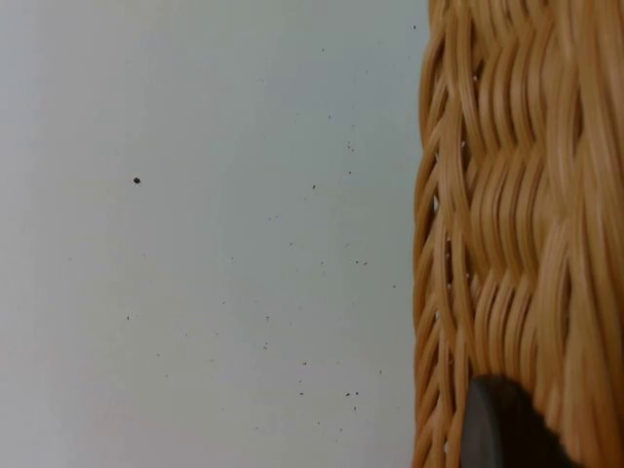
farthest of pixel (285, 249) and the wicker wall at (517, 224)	pixel (285, 249)
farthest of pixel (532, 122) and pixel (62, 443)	pixel (62, 443)
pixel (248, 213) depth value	10in
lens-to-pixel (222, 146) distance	10in
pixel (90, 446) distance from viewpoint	8in
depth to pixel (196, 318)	9in
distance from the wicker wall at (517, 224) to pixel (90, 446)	7in
